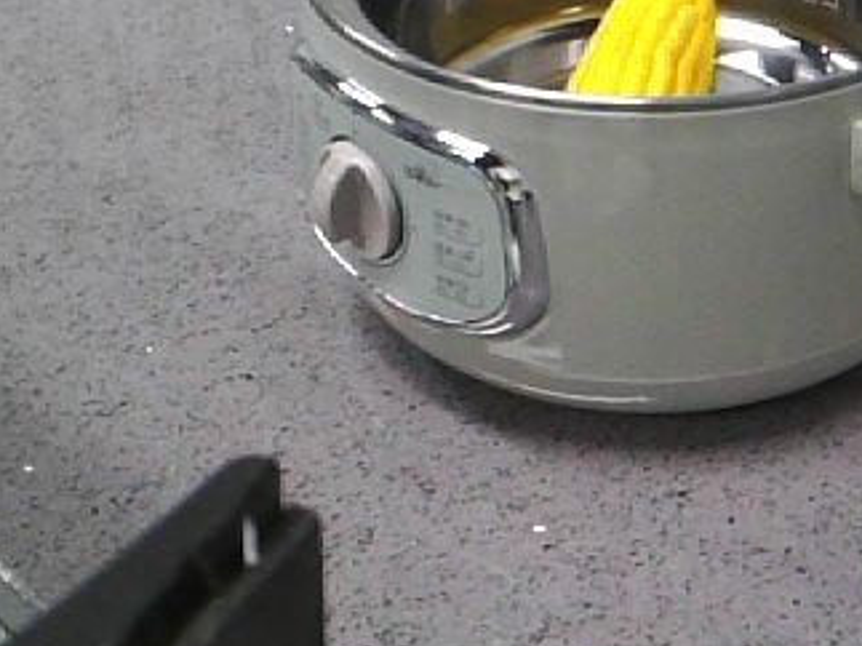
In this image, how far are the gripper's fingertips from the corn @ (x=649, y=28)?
14.7 in
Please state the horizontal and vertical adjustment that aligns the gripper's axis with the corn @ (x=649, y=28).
0.1 in to the right, 1.8 in down
